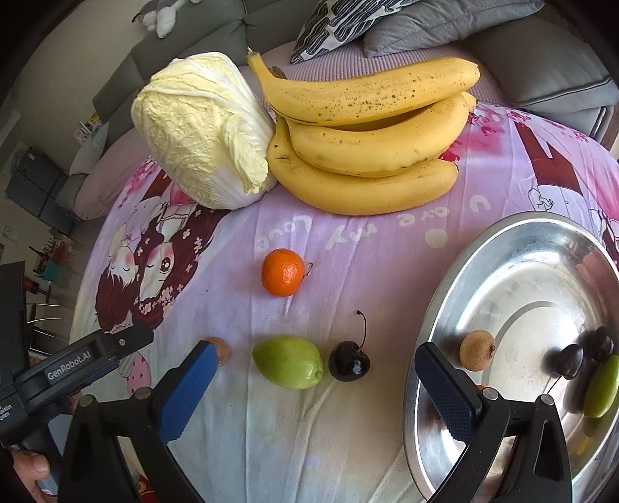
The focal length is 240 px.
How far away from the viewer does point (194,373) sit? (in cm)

8.3 cm

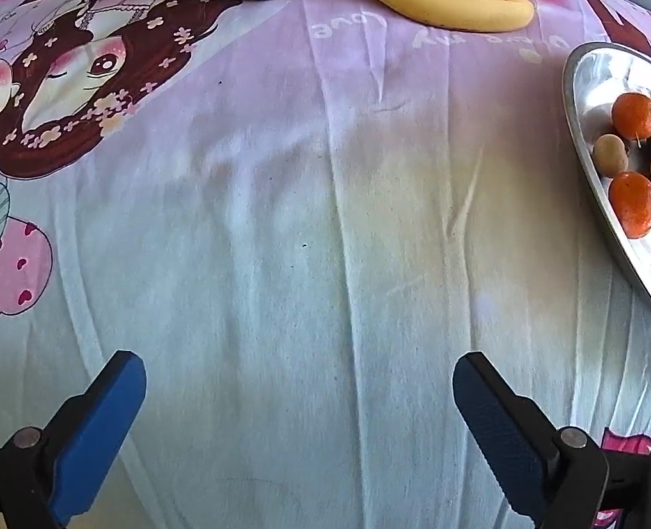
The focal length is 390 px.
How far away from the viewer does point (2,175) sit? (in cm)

18.0 cm

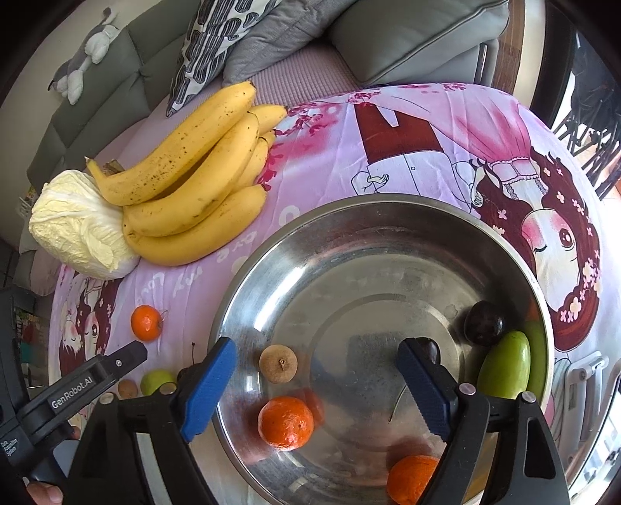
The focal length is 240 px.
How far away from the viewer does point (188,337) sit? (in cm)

19.5 cm

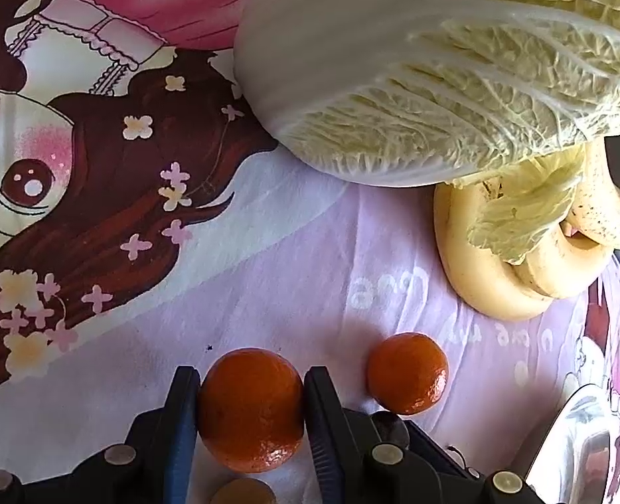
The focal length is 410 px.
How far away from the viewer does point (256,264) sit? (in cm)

16.4 cm

